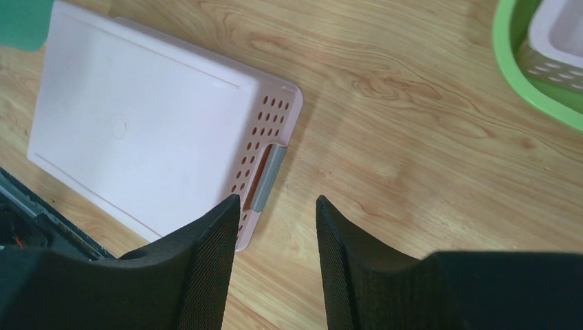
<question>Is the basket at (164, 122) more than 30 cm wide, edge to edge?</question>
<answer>No</answer>
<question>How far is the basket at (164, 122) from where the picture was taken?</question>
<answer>27.6 cm</answer>
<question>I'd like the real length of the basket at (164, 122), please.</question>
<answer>28.8 cm</answer>
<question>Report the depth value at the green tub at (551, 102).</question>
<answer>17.9 cm</answer>
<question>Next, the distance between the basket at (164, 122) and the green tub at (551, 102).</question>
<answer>29.4 cm</answer>
